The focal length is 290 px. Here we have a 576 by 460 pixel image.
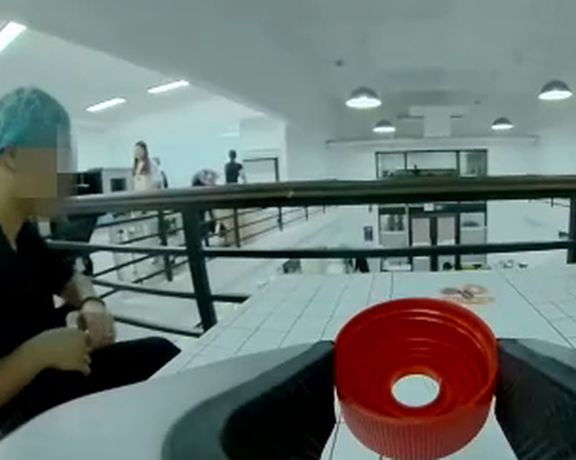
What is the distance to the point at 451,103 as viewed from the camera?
515.1cm

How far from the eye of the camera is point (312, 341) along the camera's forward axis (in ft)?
1.67

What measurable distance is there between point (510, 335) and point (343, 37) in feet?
15.52

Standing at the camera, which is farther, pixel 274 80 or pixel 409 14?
pixel 274 80

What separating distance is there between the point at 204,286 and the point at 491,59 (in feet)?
17.80

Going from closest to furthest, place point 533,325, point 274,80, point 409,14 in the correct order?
point 533,325 → point 409,14 → point 274,80

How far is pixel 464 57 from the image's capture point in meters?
3.78

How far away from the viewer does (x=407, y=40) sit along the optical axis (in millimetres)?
3712

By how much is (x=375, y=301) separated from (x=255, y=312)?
26.4 cm

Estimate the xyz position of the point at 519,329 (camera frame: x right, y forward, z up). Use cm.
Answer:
(37.9, 37.5, -19.0)

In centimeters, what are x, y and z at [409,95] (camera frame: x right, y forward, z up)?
(247.2, 550.2, 298.0)

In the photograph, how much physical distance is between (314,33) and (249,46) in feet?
3.53

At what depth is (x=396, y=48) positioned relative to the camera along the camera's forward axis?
395.6cm

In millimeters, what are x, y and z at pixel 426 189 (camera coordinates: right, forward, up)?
(407, 788, 123)

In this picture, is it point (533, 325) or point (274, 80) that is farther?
point (274, 80)

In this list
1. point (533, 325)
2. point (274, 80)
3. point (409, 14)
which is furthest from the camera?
point (274, 80)

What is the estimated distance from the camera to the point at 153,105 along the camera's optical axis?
5.33 meters

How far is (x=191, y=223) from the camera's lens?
1.18 meters

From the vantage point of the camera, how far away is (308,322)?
581mm

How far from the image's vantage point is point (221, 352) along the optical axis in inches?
20.26

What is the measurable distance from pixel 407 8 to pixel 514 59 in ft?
7.62

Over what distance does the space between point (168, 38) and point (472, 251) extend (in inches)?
125.51
